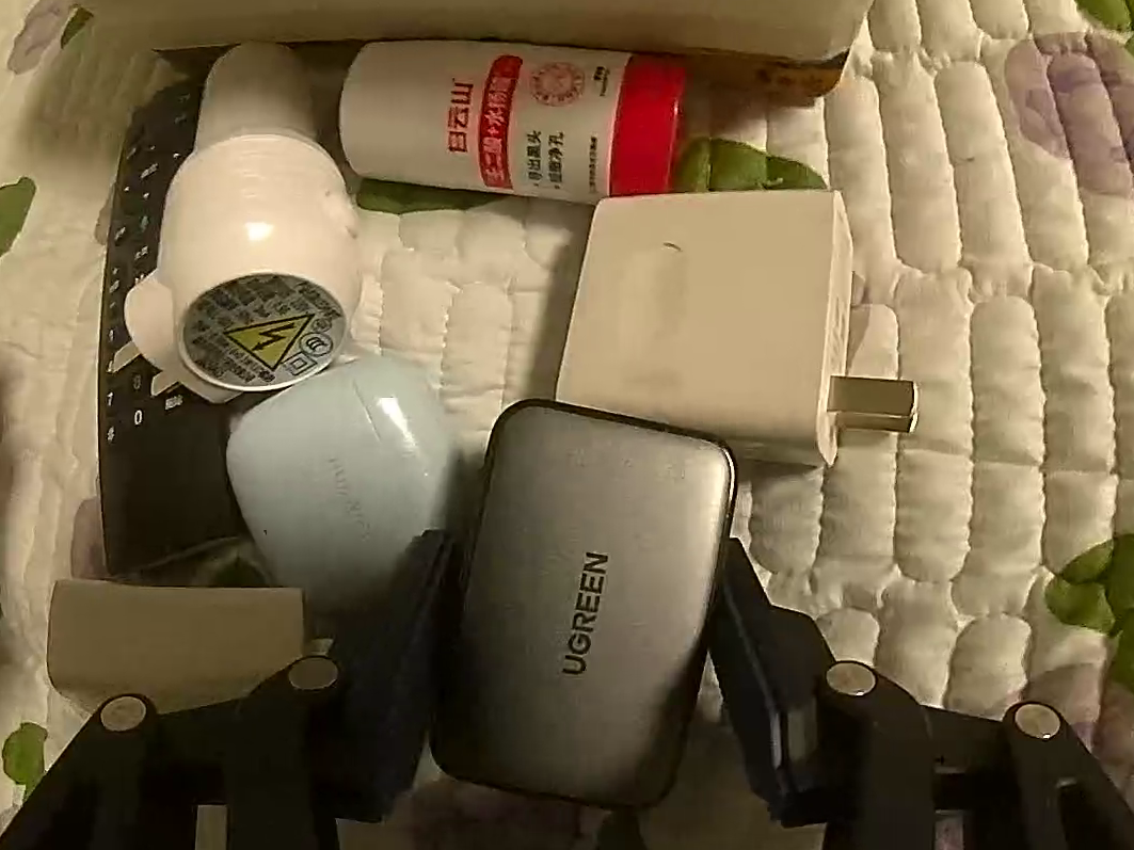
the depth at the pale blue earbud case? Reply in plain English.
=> Along the camera's viewing axis, the pale blue earbud case is 124 mm out.
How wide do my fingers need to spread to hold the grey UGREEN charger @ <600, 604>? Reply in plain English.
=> In reality, the grey UGREEN charger @ <600, 604> is 40 mm wide.
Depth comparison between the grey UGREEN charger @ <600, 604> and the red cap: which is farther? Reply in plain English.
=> Given the grey UGREEN charger @ <600, 604> and the red cap, the farther one from the lens is the red cap.
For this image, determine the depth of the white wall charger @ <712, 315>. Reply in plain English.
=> Measured from the camera, the white wall charger @ <712, 315> is 112 mm away.
